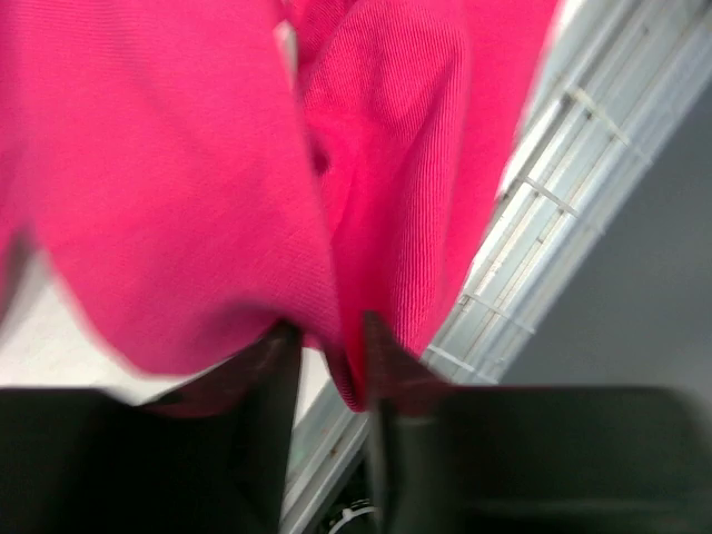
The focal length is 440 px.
<question>From where the camera sits, does the point at [328, 472] lie nearer than the point at [346, 273]?</question>
<answer>no</answer>
<question>Quick one: the point at [336, 493] nearer the lens than the trousers at pixel [167, 167]?</question>
<answer>no</answer>
<question>Compare the depth of the point at [501, 145] and the point at [277, 159]; which is closer to the camera? Tell me briefly.</question>
<answer>The closer one is the point at [277, 159].</answer>
<question>The point at [505, 95] is how far from the camera? Tell me briefly.</question>
<answer>It's roughly 0.211 meters from the lens.</answer>
<question>How far from the point at [277, 159] is the trousers at pixel [167, 167]? Tell me briefly.</question>
<answer>Best guess: 0.049 meters.</answer>
